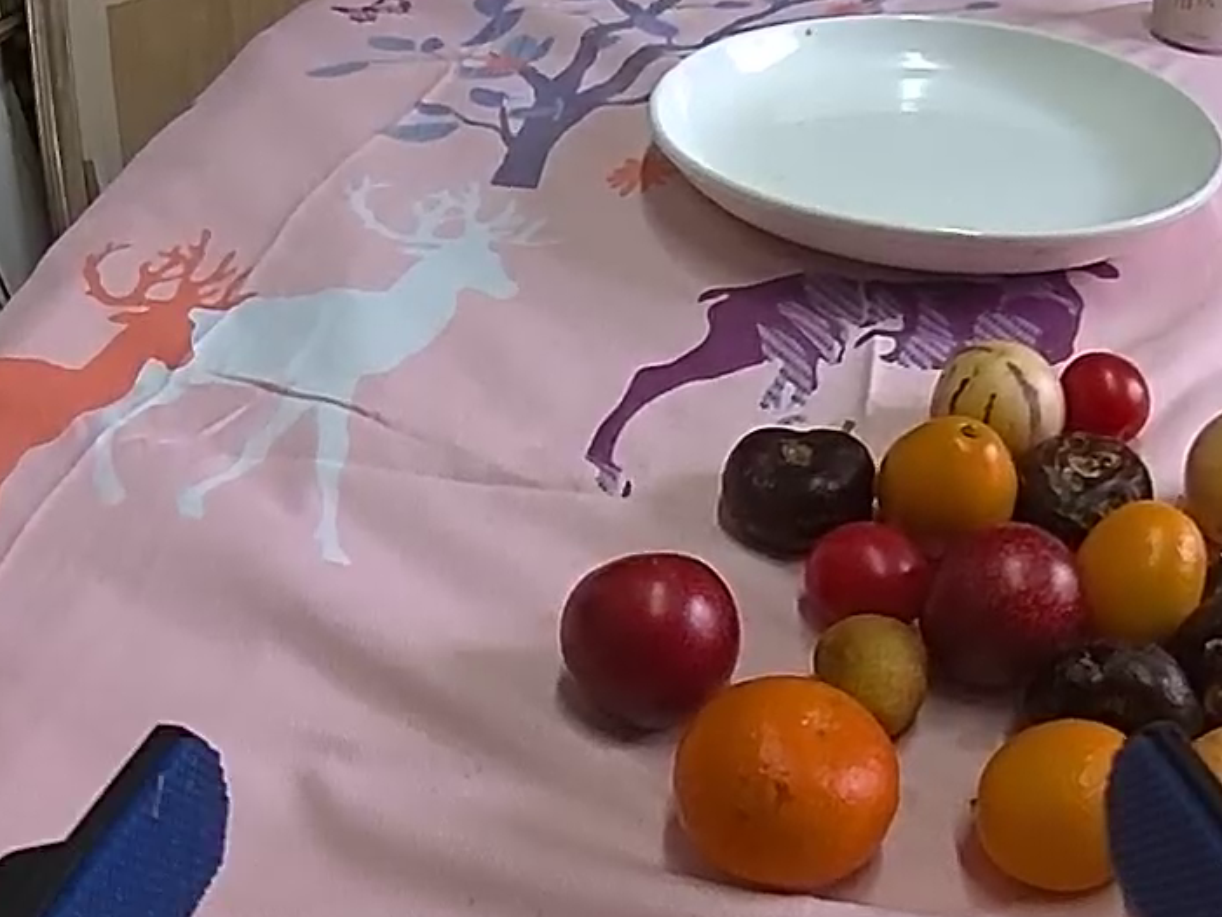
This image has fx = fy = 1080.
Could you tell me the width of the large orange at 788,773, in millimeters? It's about 44 mm across.
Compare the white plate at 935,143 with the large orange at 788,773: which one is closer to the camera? The large orange is closer.
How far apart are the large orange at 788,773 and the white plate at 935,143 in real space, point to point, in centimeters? Roughly 36.1 cm in a straight line.
